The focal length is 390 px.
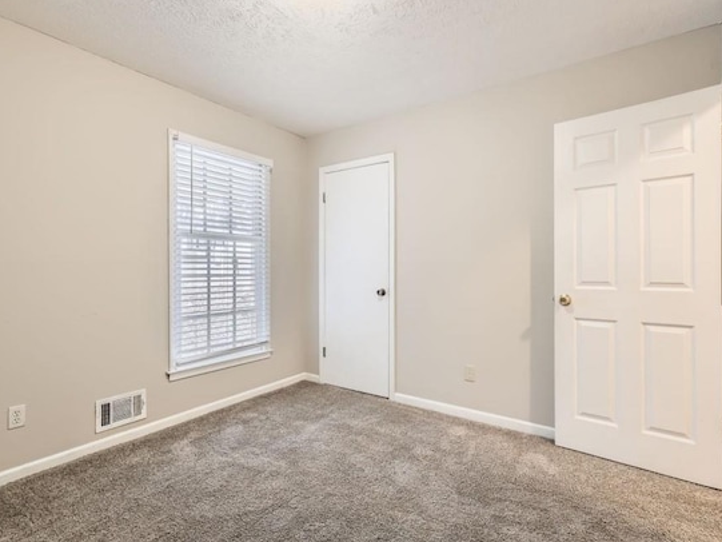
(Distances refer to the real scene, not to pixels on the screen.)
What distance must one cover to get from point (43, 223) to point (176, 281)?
879mm

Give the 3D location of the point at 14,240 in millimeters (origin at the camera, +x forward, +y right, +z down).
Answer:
(2068, -1866, -161)

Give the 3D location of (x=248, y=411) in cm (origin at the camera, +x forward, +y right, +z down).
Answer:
(309, -88, 111)

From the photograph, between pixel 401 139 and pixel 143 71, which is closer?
pixel 143 71

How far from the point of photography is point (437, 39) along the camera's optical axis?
7.46ft

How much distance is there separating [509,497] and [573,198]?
173 cm

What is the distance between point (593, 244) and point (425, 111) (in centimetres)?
164

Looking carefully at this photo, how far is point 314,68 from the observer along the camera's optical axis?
259 cm

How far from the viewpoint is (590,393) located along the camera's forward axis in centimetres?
238

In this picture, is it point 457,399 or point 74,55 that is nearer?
point 74,55

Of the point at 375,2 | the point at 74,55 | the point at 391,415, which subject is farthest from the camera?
the point at 391,415

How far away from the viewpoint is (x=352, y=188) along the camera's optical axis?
11.9 ft

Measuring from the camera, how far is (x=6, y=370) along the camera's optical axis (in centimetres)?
204

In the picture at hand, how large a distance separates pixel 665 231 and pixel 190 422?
10.7ft

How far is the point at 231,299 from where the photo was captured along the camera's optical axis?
10.7 ft

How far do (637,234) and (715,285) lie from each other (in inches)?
16.8

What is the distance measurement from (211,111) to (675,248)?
322cm

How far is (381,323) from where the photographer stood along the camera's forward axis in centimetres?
347

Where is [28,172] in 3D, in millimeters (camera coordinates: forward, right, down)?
(2124, -1835, -541)

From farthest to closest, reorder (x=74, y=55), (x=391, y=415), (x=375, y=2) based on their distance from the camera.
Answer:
(x=391, y=415) → (x=74, y=55) → (x=375, y=2)

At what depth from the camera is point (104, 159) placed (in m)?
2.44

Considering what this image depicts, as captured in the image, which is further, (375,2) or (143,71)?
(143,71)

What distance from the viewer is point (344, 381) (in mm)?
3706
